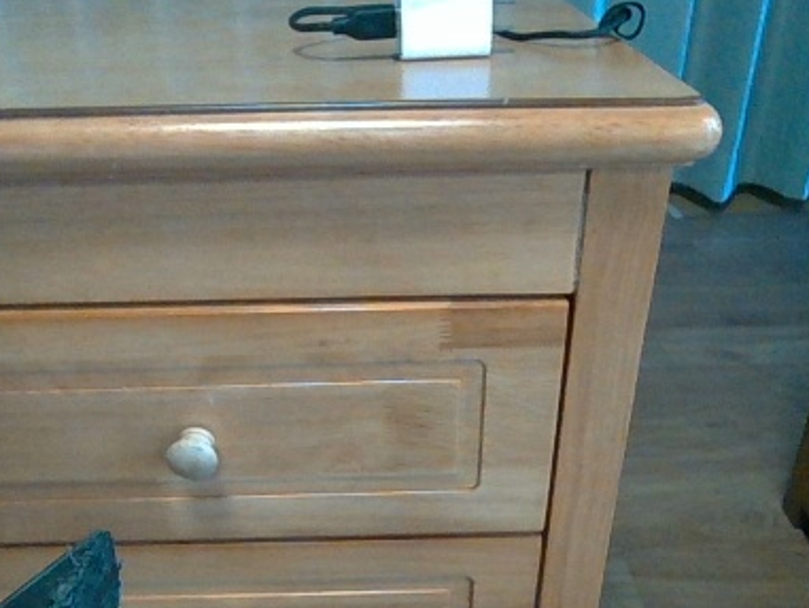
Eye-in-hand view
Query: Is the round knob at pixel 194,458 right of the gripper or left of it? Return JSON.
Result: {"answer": "left"}
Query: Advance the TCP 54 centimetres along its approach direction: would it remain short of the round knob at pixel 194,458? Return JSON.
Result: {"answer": false}
